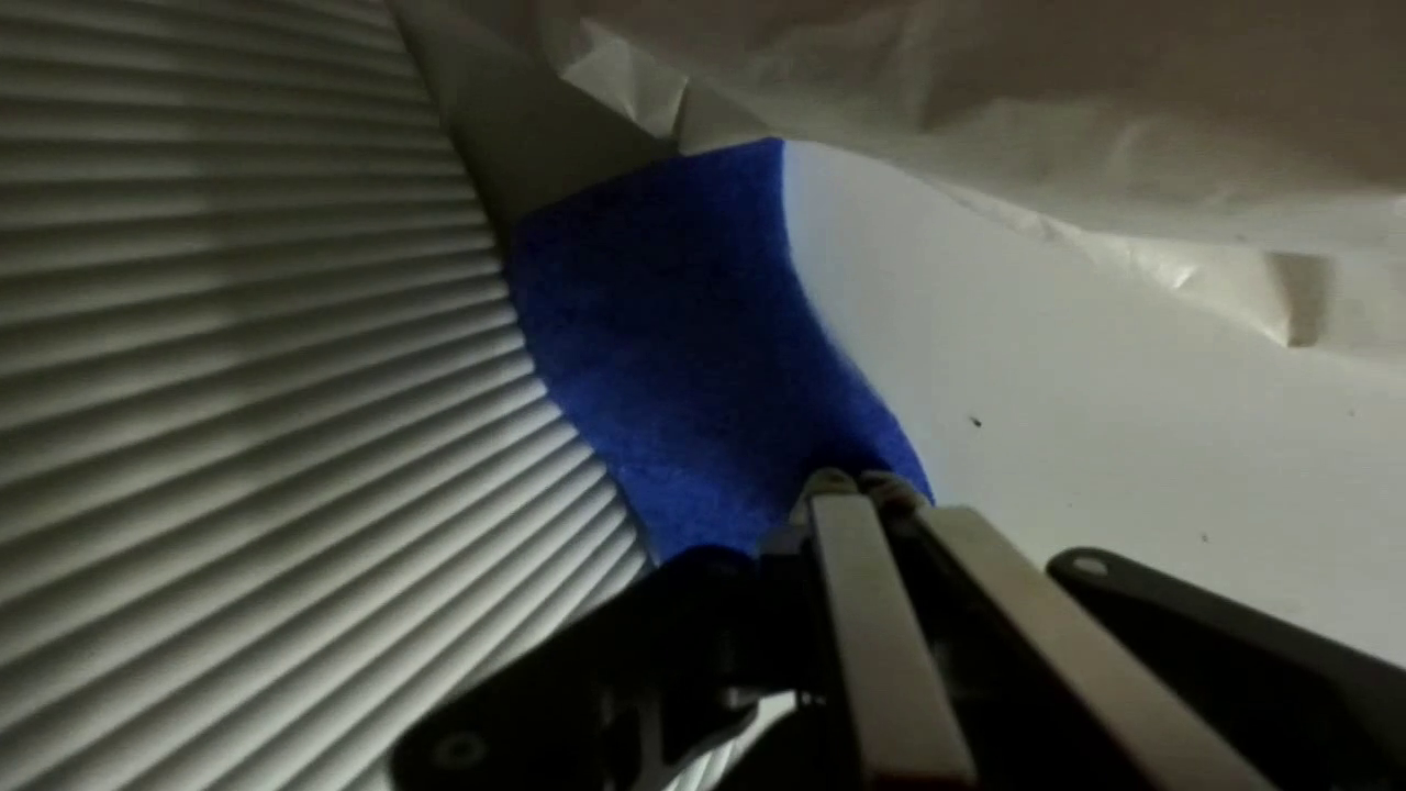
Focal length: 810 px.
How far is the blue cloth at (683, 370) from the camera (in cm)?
18.6
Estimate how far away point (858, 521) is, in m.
0.13
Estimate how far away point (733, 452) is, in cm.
17.3
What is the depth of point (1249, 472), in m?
0.16
